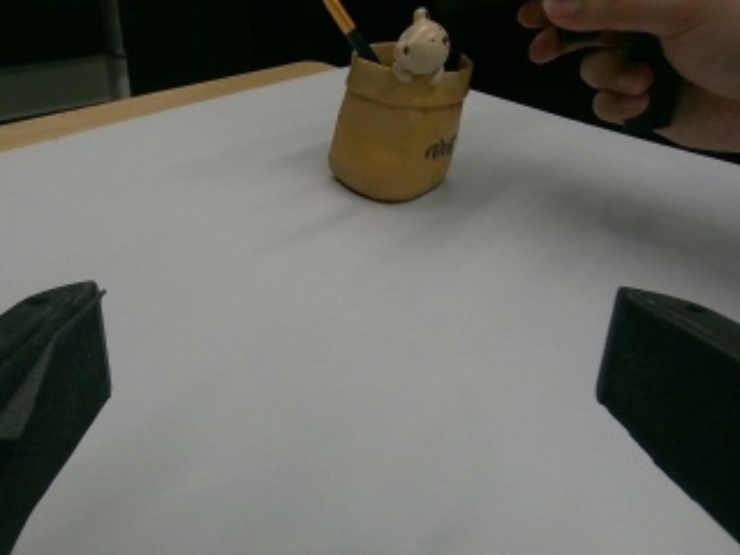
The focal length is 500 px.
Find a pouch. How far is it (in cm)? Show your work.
Pixel: (394, 142)
Edge pixels: (341, 110), (456, 136)
Size in pixels = sqrt((456 - 341)**2 + (136 - 110)**2) = 118 px
Physical size ~ 7.2 cm
Distance from the camera = focal length * physical size / size in pixels = 500 * 7.2 / 118 = 30.5 cm
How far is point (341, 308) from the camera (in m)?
0.23
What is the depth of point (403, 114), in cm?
28.1
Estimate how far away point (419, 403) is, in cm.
19.2
